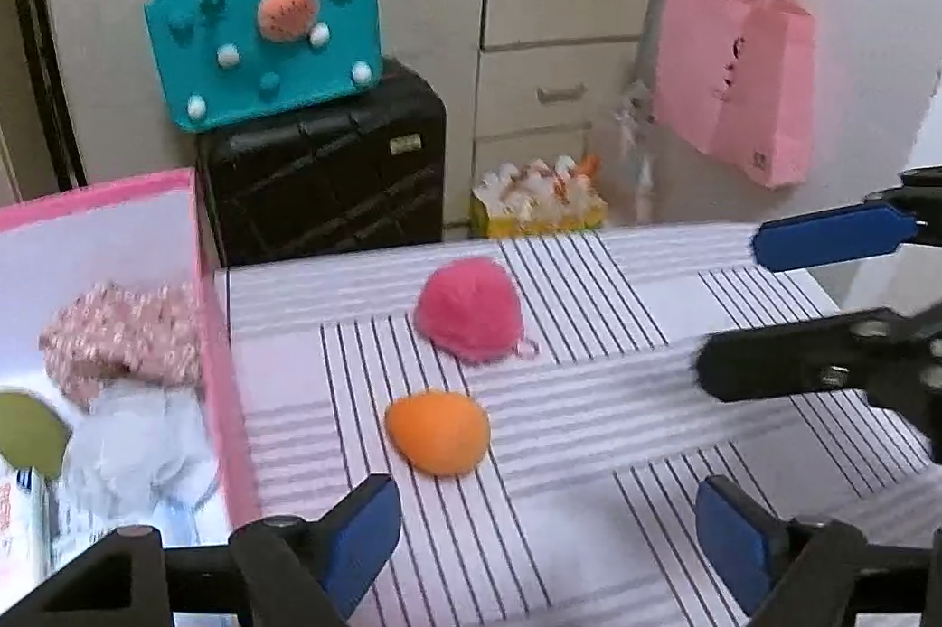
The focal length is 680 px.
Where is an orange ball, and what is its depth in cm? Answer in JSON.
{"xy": [437, 431], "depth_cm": 29.8}
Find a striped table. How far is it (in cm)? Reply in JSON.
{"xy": [715, 423], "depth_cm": 36.1}
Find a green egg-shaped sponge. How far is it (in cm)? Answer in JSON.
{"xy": [29, 432], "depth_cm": 25.1}
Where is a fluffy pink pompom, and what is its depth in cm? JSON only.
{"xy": [468, 307], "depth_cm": 35.4}
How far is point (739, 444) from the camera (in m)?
0.351
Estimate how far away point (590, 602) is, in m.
0.276
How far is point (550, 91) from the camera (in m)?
1.238
